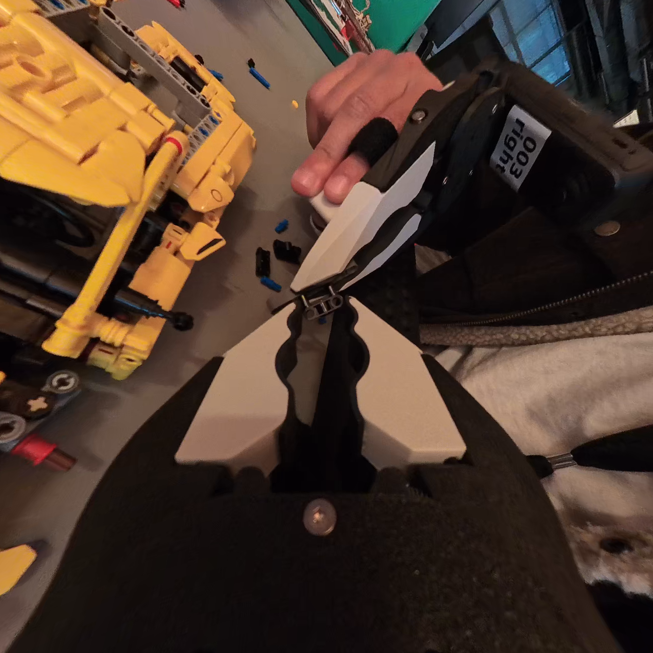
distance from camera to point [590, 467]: 18.2 centimetres
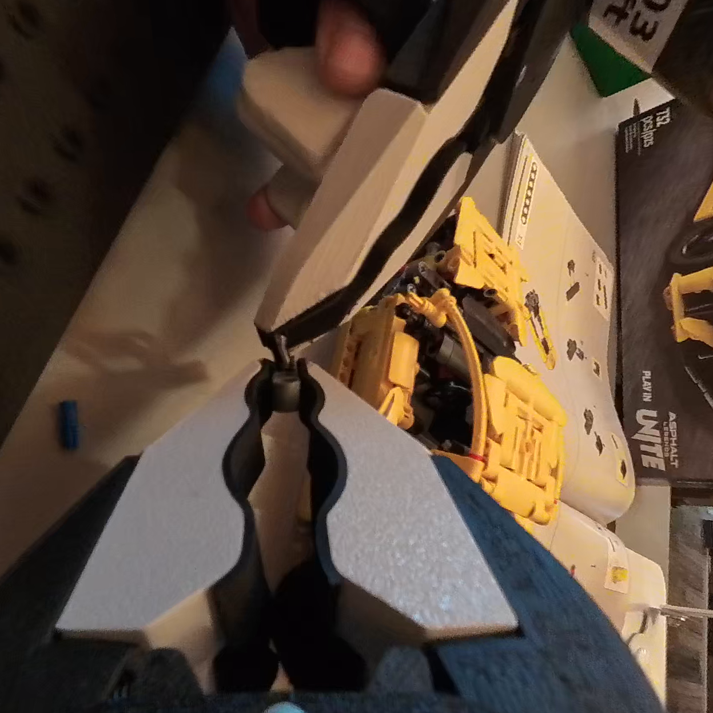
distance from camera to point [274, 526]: 18.5 centimetres
